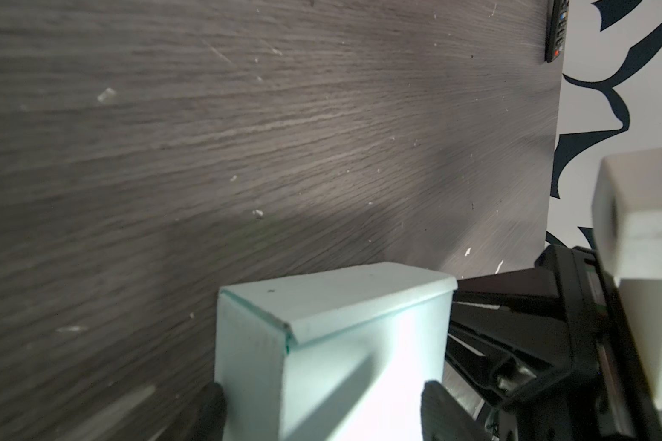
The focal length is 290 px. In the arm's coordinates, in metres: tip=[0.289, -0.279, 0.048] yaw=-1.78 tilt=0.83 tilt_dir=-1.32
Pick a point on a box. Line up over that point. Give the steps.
Box: pixel (343, 390)
Going straight down, the gripper lands at: (317, 400)
Error right in the image: about 0.000 m
Error up in the image: about 0.008 m
Image right, in the arm's axes = (cos(yaw), sin(yaw)) = (cos(-1.78), sin(-1.78)) = (-0.208, -0.978)
Image up, in the arm's axes = (-sin(yaw), cos(yaw)) = (0.978, -0.208)
Move = error right * image right + error up * image up = 0.000 * (-0.208, -0.978) + 0.008 * (0.978, -0.208) = (0.008, -0.002) m
Target = tip + move = (0.289, -0.279) + (0.008, -0.002) = (0.297, -0.281) m
Distance to move = sqrt(0.008^2 + (-0.002)^2) = 0.008 m
Already lined up (within 0.02 m)? 0.008 < 0.02, so yes
